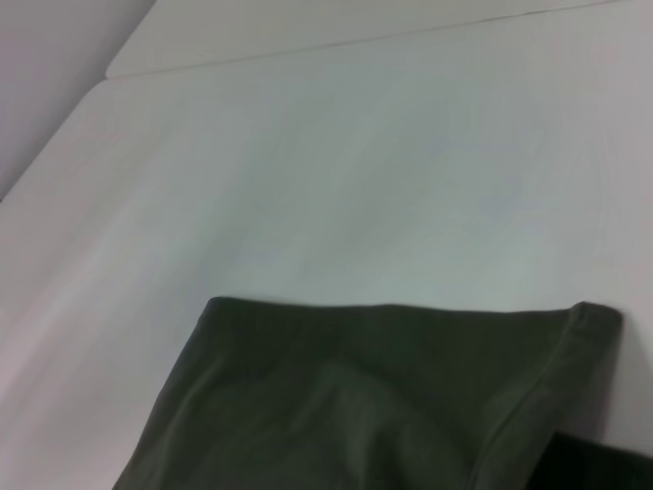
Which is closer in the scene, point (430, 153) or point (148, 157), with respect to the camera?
point (430, 153)

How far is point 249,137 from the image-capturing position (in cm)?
52.6

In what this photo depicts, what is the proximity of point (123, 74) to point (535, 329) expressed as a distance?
678 mm

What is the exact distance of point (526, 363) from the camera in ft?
0.892

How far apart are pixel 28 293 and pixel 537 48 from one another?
492mm

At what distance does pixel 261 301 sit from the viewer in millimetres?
391

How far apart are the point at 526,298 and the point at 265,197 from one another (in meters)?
0.228

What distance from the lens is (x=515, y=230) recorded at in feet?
1.042

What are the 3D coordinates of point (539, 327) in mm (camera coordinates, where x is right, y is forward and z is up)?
(93, 279, -35)

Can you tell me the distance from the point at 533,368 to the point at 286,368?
0.450 feet

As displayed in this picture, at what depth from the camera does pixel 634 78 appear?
13.10 inches

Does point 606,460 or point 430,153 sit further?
point 430,153

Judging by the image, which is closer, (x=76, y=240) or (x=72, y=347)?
(x=72, y=347)

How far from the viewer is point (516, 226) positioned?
31.9 centimetres

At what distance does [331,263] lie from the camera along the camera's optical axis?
14.94 inches

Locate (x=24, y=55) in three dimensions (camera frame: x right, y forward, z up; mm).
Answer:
(-396, 804, 248)

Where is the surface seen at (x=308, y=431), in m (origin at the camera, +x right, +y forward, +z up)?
(-0.012, 0.312, -0.092)

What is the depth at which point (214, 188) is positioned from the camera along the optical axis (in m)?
0.510

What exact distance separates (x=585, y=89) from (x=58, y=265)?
479 millimetres

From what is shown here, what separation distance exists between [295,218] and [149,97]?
14.42 inches

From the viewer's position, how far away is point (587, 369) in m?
0.256

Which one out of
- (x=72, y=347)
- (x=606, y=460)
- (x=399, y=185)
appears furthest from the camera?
(x=72, y=347)

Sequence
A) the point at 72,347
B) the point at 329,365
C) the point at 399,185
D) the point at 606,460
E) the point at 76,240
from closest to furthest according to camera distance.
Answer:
1. the point at 606,460
2. the point at 329,365
3. the point at 399,185
4. the point at 72,347
5. the point at 76,240
